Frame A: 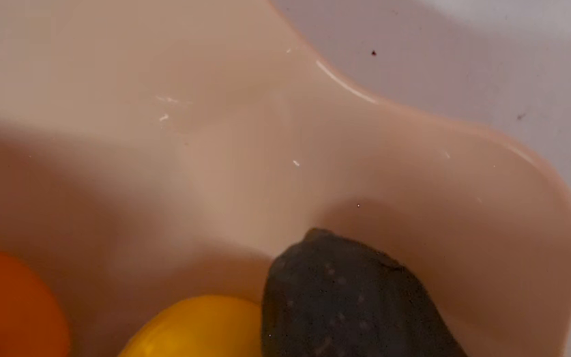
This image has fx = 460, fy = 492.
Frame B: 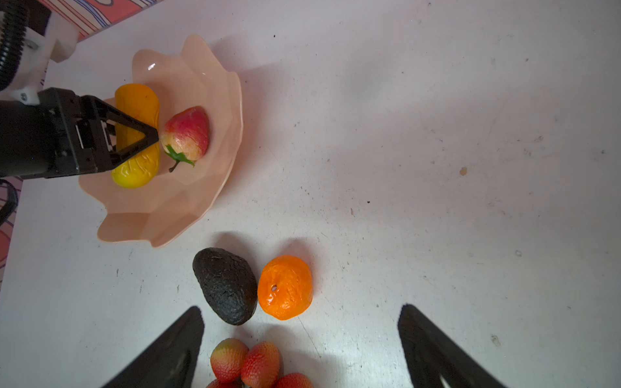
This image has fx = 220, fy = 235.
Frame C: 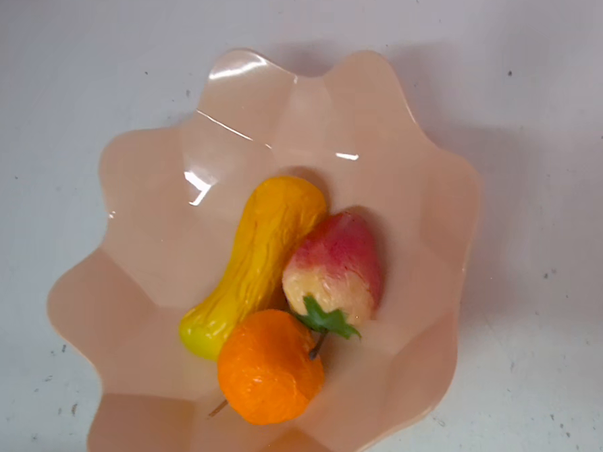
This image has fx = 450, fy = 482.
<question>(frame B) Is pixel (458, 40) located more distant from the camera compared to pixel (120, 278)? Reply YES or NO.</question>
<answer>NO.</answer>
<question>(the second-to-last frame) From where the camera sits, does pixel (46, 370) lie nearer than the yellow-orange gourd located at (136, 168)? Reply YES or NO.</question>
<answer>NO.</answer>
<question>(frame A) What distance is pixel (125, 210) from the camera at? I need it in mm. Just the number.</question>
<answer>149</answer>
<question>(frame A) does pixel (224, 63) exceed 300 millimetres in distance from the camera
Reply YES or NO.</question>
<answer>NO.</answer>
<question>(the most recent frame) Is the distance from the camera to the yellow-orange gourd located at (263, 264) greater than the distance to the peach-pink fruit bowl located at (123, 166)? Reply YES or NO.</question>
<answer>NO.</answer>
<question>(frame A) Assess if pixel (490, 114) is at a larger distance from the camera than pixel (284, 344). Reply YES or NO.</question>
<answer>YES.</answer>
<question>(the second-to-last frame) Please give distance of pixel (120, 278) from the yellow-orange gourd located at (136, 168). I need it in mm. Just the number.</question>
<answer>181</answer>
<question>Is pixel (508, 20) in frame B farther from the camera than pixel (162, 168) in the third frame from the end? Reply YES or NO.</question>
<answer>YES.</answer>
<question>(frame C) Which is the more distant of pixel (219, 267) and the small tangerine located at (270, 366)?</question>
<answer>pixel (219, 267)</answer>
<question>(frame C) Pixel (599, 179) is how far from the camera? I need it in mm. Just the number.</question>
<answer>254</answer>
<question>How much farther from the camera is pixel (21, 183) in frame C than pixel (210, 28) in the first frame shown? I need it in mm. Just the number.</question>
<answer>348</answer>
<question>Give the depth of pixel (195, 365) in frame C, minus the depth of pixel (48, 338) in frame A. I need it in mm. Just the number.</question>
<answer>181</answer>
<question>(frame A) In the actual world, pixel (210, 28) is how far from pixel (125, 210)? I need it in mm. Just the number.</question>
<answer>61</answer>
